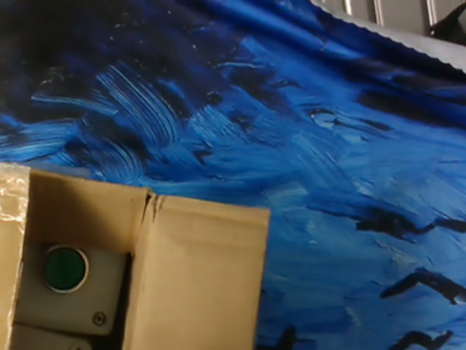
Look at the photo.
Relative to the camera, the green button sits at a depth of 0.32 m.
